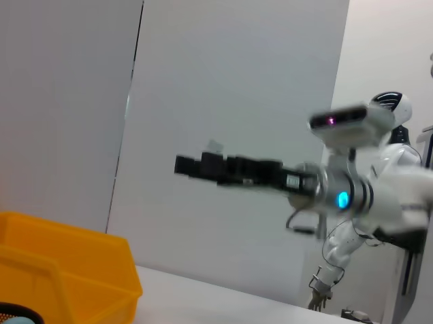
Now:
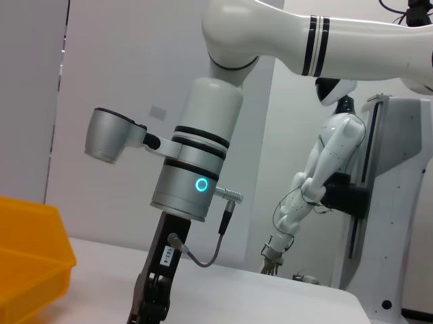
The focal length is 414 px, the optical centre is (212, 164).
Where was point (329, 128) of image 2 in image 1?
[382, 158]
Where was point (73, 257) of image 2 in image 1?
[140, 287]
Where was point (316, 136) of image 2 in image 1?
[368, 166]
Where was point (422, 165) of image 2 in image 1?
out of view
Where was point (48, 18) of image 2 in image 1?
[119, 59]
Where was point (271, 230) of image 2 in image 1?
[320, 262]
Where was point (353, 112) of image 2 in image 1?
[408, 143]
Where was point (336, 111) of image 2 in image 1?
[390, 141]
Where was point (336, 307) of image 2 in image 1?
out of view
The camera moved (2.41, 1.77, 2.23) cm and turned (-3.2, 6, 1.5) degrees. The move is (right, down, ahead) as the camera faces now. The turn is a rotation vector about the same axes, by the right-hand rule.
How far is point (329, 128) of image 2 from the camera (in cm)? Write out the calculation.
Same point in image 1: (382, 158)
Lens distortion: small
With the camera's turn undone = (382, 158) rotated by (3.2, -6, -1.5) degrees = (333, 132)
Disparity in x = 333 − 329 = 4 px, too small to triangulate
Depth ≈ 189.9 cm
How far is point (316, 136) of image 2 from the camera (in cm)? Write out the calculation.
Same point in image 1: (368, 166)
Lens distortion: small
With the camera's turn undone = (368, 166) rotated by (3.2, -6, -1.5) degrees = (320, 140)
Disparity in x = 320 − 316 = 4 px, too small to triangulate
Depth ≈ 237.5 cm
